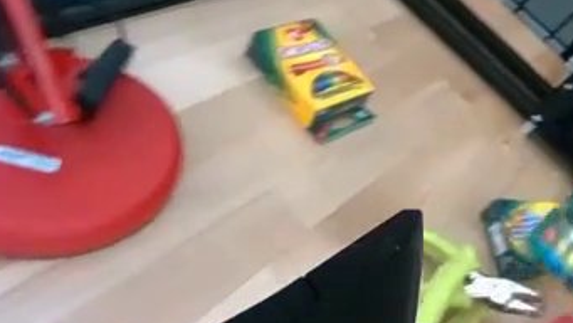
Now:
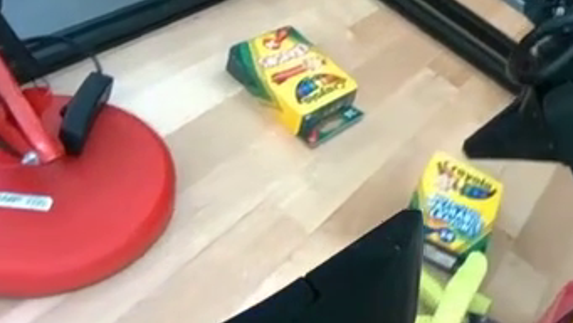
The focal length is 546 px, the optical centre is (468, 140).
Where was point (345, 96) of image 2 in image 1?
[360, 97]
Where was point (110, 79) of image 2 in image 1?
[132, 49]
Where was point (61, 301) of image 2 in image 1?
[55, 266]
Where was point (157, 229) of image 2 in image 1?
[158, 205]
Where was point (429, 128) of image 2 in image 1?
[437, 141]
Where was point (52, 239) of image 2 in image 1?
[54, 202]
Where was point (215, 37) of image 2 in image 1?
[239, 20]
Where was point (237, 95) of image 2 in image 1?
[253, 80]
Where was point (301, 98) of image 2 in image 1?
[316, 93]
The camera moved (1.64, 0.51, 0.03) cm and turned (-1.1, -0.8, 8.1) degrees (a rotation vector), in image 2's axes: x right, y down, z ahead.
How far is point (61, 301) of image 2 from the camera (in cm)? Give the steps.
In image 1: (55, 266)
Lens distortion: too large to triangulate
Estimated depth ≈ 33.1 cm
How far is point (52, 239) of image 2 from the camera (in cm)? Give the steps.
In image 1: (54, 202)
Lens distortion: too large to triangulate
Estimated depth ≈ 32.8 cm
